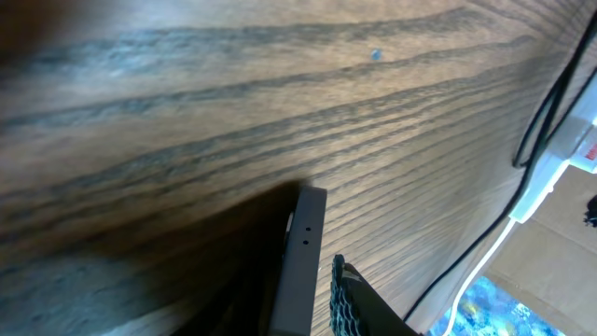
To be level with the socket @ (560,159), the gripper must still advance 26.3 cm.
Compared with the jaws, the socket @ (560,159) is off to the right.
